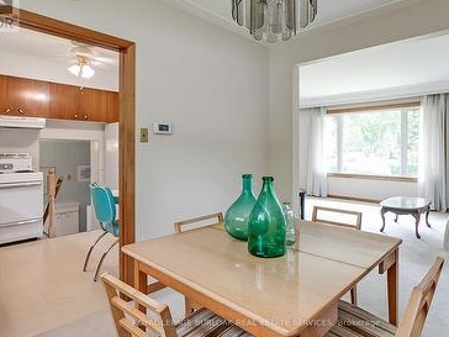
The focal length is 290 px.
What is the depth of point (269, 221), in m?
1.247
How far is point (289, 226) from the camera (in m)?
1.448
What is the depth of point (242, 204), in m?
1.447
